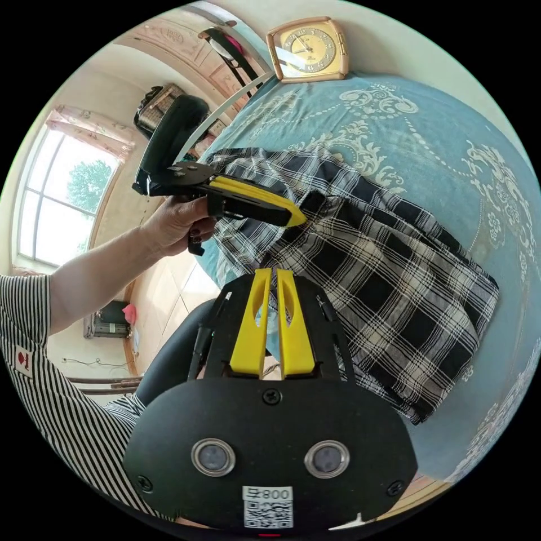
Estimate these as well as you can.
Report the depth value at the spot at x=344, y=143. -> 25.6 cm.
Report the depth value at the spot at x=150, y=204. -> 217.8 cm.
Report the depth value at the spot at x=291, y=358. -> 6.3 cm.
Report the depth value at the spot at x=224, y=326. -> 7.5 cm.
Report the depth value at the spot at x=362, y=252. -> 20.0 cm.
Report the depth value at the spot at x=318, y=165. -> 25.8 cm.
